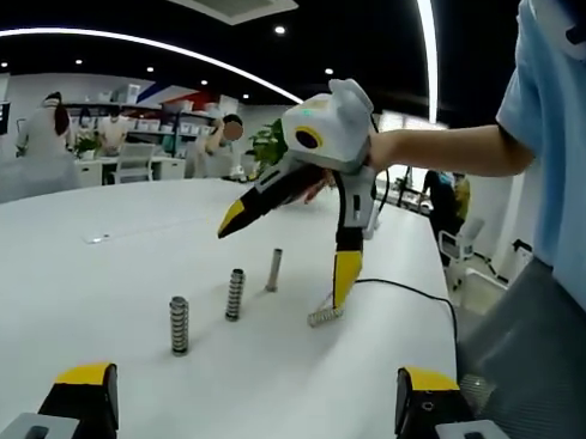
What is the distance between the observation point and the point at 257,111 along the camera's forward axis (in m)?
6.579

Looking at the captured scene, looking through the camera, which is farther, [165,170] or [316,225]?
[165,170]

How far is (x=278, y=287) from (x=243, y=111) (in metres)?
7.280

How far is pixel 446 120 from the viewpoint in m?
4.428

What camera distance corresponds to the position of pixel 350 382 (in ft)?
0.636

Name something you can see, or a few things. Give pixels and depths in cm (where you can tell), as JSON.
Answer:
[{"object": "curved light strip", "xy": [127, 38]}, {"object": "leafy plant", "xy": [269, 146], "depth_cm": 87.4}]

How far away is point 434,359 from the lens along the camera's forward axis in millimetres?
237

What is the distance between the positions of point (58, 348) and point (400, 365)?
0.349 meters

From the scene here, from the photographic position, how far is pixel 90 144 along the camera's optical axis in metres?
2.547

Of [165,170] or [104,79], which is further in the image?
[104,79]

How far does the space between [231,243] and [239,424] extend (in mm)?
365

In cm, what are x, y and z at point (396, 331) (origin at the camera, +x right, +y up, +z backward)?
(13.8, -13.9, -28.5)

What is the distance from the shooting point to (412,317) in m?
0.326

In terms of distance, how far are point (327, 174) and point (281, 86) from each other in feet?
19.777

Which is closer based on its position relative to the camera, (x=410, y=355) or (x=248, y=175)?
(x=410, y=355)

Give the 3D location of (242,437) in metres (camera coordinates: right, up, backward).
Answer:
(-0.030, -0.147, -0.122)

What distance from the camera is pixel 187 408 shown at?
0.133m

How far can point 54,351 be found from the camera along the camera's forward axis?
12.6 cm
